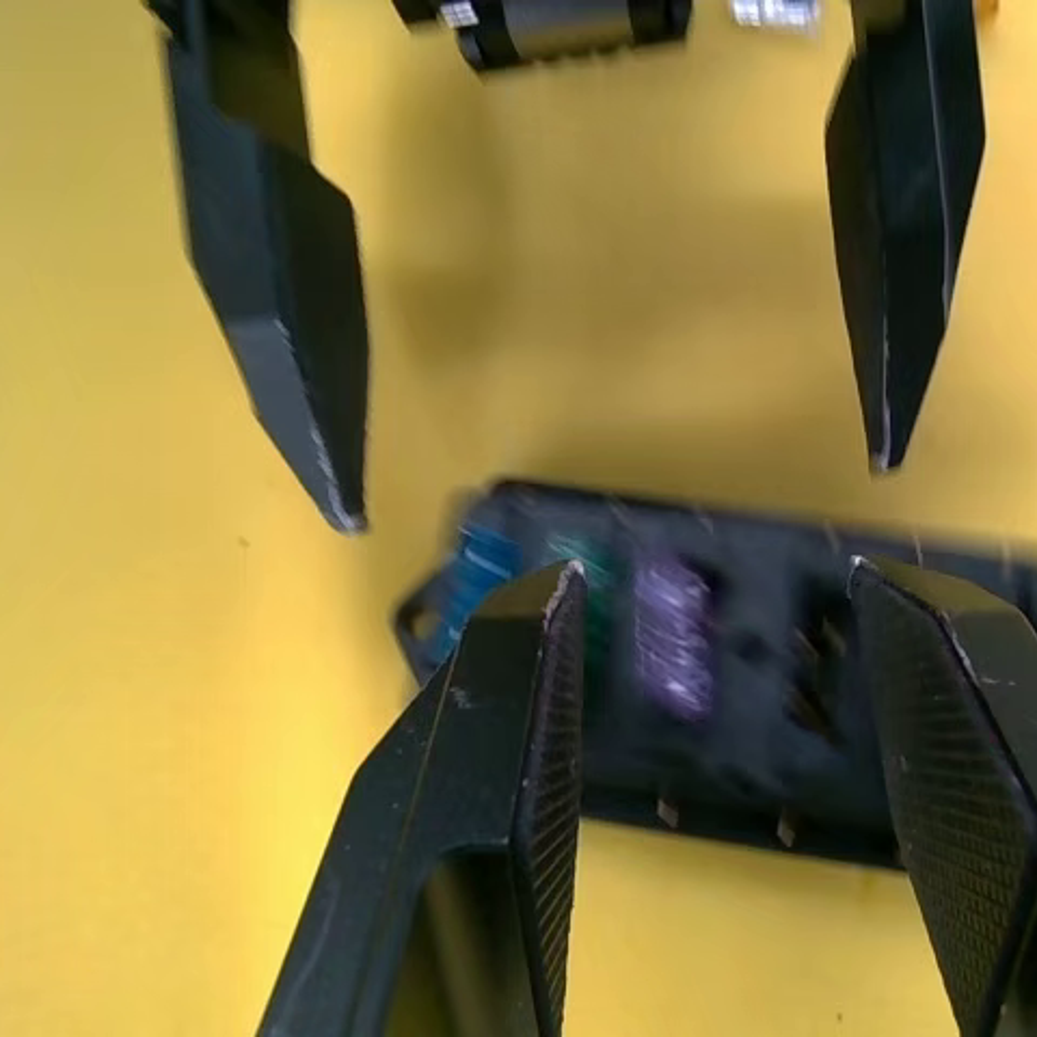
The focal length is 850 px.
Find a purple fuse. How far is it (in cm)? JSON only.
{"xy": [670, 588], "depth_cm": 12.0}
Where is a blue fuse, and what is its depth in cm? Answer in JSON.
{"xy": [487, 560], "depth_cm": 12.4}
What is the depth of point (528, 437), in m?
0.147
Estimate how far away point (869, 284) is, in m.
0.117
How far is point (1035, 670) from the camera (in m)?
0.069
